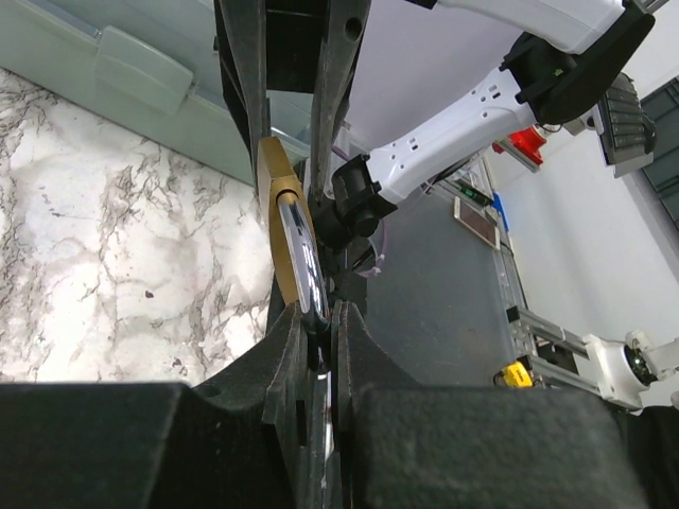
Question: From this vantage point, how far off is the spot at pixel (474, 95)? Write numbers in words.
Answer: Forty-seven centimetres.

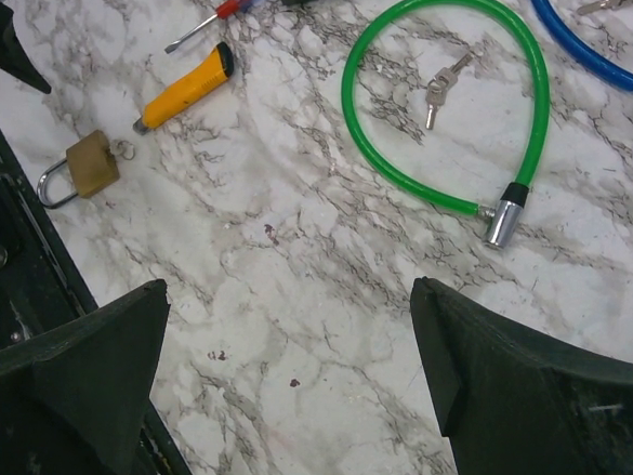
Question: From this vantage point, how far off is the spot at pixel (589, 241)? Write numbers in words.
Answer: Thirty-six centimetres.

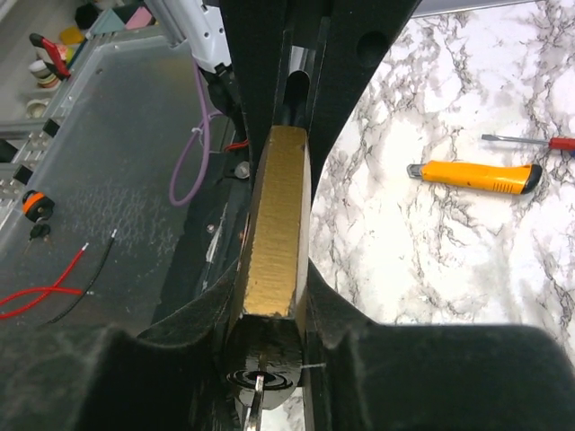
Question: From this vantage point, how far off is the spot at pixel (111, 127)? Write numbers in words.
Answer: Sixty-eight centimetres.

